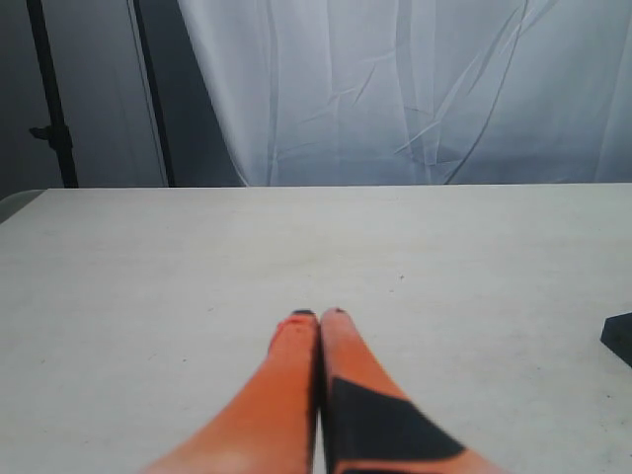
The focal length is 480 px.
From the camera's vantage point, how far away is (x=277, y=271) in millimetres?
505

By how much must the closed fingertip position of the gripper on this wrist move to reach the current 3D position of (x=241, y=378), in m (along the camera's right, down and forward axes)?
(-0.058, 0.094, 0.255)

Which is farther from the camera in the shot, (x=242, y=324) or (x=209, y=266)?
(x=209, y=266)

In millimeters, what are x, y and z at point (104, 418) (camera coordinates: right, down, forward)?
(-148, 143, 346)

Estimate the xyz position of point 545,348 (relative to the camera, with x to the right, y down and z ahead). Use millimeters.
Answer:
(187, 108, 397)

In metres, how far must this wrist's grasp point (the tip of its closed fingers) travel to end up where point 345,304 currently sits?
0.339

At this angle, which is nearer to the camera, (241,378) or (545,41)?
(241,378)

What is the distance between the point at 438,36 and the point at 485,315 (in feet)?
1.378

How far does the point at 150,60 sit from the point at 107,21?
10.0 cm

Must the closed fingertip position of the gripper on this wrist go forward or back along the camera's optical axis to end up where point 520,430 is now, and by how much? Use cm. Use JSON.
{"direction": "forward", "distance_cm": 20.9}

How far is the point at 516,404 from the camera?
347 mm

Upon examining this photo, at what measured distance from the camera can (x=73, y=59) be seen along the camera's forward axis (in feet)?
3.153

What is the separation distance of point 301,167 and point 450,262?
335 mm

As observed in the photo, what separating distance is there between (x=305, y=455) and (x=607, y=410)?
361 millimetres

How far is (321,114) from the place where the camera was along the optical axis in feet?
2.436

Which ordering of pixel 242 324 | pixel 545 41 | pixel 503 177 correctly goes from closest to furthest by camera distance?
1. pixel 242 324
2. pixel 545 41
3. pixel 503 177

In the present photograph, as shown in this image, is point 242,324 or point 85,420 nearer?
point 85,420

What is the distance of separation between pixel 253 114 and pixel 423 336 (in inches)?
17.82

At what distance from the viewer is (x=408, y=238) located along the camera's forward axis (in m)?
0.560

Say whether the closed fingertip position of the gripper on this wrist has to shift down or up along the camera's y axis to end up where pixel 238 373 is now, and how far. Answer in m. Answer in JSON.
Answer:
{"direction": "down", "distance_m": 0.092}

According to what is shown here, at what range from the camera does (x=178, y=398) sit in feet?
1.180

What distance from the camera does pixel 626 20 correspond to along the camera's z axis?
65.5 cm

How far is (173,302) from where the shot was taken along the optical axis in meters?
0.464

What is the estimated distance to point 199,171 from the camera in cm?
107.8

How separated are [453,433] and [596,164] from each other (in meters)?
0.591

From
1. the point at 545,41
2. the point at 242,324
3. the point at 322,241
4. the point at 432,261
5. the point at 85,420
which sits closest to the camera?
the point at 85,420

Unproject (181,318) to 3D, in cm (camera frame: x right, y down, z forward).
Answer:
(-12.1, 9.4, 44.2)
